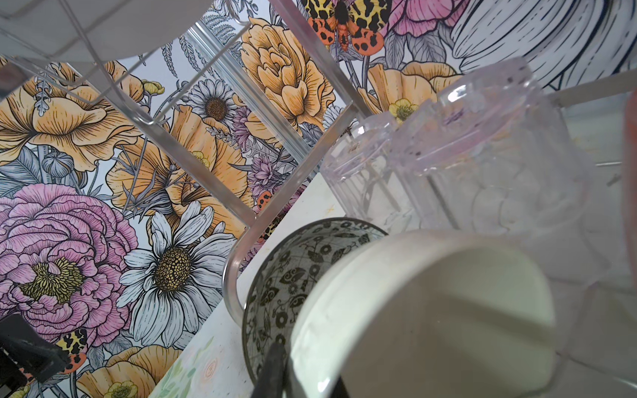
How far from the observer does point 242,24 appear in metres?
0.526

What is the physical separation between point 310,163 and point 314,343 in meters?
0.184

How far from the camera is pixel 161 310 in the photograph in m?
0.575

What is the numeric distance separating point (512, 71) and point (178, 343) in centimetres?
75.6

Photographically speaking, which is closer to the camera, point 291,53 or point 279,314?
point 279,314

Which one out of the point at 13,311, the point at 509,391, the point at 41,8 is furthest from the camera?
the point at 13,311

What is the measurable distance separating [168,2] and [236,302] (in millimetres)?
193

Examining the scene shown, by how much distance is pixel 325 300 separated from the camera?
0.081 m

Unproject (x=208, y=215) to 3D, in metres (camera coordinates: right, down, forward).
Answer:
(-0.290, 0.042, 0.634)

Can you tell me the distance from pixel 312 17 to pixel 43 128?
1.889ft

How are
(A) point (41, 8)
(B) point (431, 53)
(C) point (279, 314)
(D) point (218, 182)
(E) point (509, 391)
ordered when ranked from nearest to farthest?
(A) point (41, 8)
(E) point (509, 391)
(C) point (279, 314)
(D) point (218, 182)
(B) point (431, 53)

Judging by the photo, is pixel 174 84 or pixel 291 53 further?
pixel 174 84

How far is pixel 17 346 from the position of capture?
188 mm

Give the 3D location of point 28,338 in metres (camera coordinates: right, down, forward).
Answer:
(-0.250, 0.112, 0.189)

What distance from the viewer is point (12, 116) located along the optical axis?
1.504 ft

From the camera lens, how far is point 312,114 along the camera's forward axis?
620 millimetres

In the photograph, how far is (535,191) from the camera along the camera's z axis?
11.5 centimetres

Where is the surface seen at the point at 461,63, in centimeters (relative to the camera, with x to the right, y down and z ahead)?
(17.6, -15.6, 33.8)

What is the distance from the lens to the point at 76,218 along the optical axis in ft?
1.647

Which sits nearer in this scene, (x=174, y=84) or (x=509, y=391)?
(x=509, y=391)

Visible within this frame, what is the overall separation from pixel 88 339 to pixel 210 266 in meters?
0.291

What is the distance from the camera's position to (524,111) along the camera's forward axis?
105 mm

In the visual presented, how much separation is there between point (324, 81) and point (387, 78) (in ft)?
0.459
